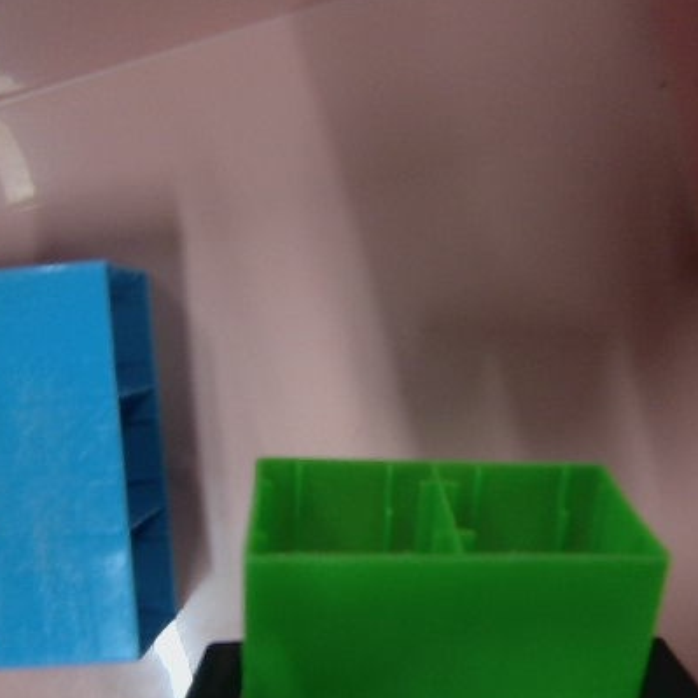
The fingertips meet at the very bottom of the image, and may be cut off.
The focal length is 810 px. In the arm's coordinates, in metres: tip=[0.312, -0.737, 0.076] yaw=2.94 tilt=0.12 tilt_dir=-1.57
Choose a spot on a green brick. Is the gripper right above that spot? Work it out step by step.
Green brick: pixel (448, 618)
Going straight down, the gripper lands at: (432, 676)
Gap right in the image ≈ 0.002 m
Gap up in the image ≈ 0.021 m
Image right, in the arm's axes = (cos(yaw), sin(yaw)) = (cos(2.94), sin(2.94)) = (-0.980, 0.200)
Image up, in the arm's axes = (-sin(yaw), cos(yaw)) = (-0.200, -0.980)
Move = gap right × image right + gap up × image up = 0.002 × (-0.980, 0.200) + 0.021 × (-0.200, -0.980) = (-0.006, -0.020) m
Target = tip + move = (0.312, -0.737) + (-0.006, -0.020) = (0.306, -0.757) m
Distance to move = √((-0.006)² + (-0.020)²) = 0.021 m
Lined up (within 0.02 m)? 0.021 ≥ 0.02, so no
